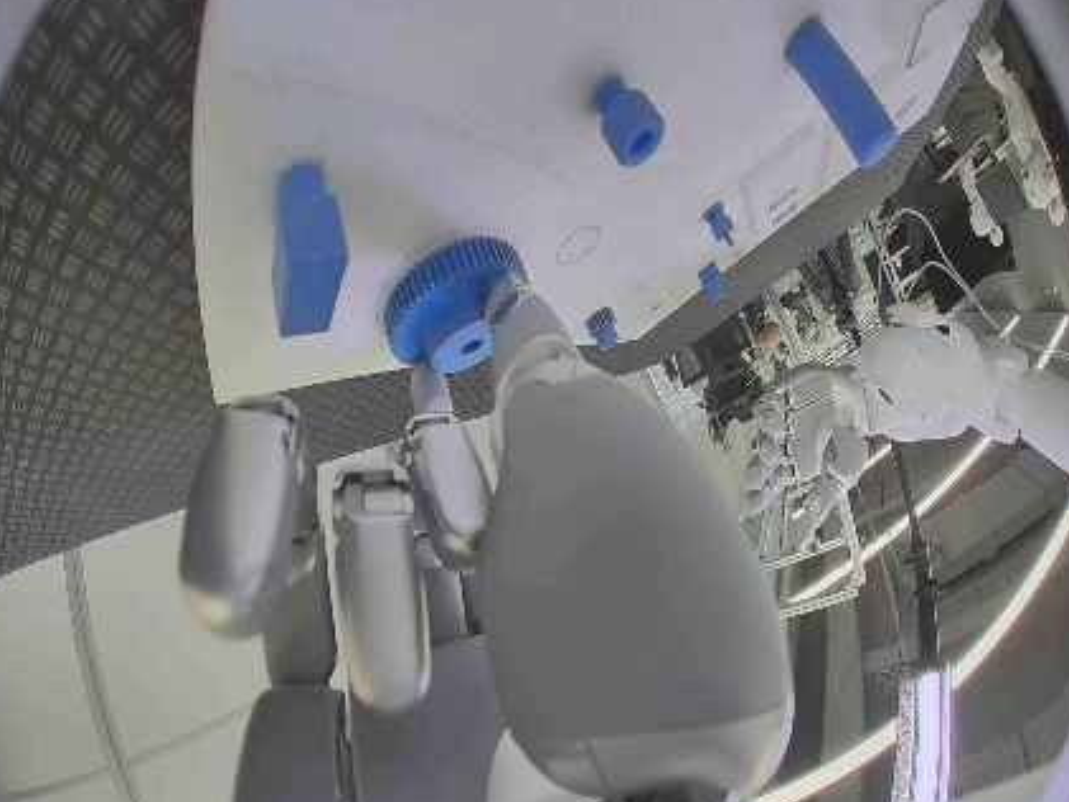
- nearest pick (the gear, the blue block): blue block
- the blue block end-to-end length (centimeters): 3
